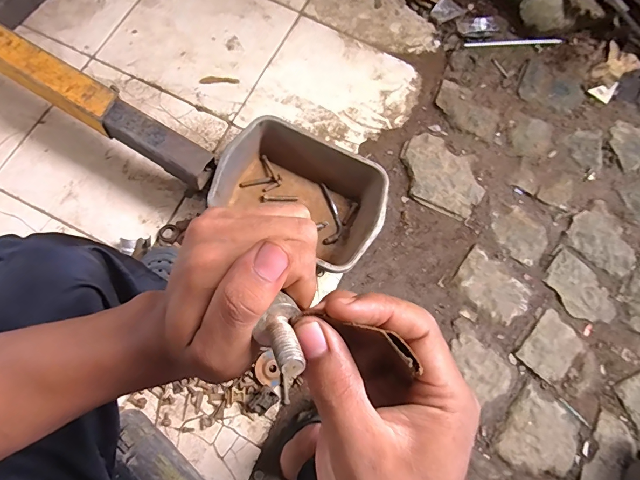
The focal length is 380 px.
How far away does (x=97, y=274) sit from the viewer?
0.32 metres

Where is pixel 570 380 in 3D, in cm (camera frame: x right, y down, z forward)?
(51.4, 29.3, 86.5)

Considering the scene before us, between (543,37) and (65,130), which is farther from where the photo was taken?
(543,37)

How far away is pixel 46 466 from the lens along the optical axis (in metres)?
0.30

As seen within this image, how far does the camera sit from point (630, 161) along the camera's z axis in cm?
102.2

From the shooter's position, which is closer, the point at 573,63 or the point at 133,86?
the point at 133,86

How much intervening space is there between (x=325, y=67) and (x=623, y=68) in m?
0.76

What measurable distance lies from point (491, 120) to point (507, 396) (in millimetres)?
640

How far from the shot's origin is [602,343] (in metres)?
0.90

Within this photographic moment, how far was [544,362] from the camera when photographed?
33.41 inches

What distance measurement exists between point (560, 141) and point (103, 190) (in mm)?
1092

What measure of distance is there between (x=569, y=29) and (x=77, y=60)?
1.25 meters

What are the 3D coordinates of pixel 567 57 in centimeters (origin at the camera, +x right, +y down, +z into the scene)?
(63.7, -47.5, 108.9)

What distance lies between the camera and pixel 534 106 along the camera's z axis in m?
1.04

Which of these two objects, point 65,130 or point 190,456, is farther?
point 65,130

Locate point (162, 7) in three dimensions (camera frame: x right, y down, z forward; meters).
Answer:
(-0.421, -0.620, 0.975)

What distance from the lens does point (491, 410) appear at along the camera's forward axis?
0.82 m

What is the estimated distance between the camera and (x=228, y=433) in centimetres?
71.7

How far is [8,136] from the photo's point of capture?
80.1 cm

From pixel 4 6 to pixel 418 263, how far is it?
115.1cm

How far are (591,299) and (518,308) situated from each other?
16.6 centimetres

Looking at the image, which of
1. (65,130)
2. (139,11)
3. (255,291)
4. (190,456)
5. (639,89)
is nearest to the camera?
(255,291)

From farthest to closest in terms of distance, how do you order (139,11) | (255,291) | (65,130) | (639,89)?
1. (639,89)
2. (139,11)
3. (65,130)
4. (255,291)
